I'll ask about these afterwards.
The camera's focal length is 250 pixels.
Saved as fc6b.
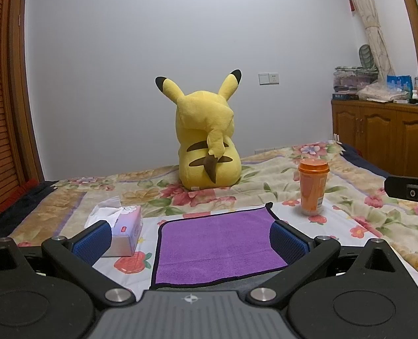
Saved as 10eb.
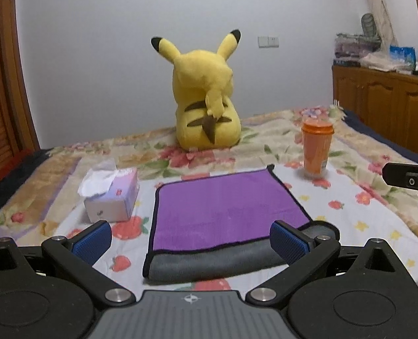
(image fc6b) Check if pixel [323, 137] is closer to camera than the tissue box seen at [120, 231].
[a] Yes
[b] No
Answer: b
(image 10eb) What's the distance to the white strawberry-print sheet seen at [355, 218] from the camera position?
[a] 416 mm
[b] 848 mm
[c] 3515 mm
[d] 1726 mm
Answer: a
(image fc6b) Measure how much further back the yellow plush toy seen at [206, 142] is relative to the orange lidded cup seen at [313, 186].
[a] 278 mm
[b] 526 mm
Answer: a
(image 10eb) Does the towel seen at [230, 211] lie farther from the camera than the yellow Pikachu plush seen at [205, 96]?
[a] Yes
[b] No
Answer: b
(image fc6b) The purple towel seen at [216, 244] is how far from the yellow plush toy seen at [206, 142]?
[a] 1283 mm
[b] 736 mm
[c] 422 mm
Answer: c
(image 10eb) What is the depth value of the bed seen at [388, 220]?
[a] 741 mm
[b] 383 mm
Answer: b
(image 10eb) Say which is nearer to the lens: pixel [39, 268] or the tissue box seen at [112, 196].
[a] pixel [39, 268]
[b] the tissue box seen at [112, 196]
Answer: a
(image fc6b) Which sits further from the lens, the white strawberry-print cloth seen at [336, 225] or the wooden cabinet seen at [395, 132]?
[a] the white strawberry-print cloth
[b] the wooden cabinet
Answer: b
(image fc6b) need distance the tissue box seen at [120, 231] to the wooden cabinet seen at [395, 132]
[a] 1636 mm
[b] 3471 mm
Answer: a
